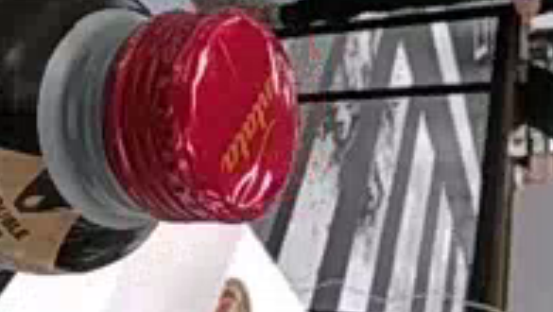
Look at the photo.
Nearer to camera: point (165, 265), or point (528, 231)? -> Point (165, 265)
Nearer to camera: point (177, 304), or point (330, 4)? -> Point (177, 304)
Nearer to camera: point (409, 69), or point (171, 234)? -> Point (171, 234)
depth from camera for point (523, 290)
Use centimetres. -> 131cm
I want to know how far point (171, 234) is from point (165, 265). Use centimetres. -> 2cm
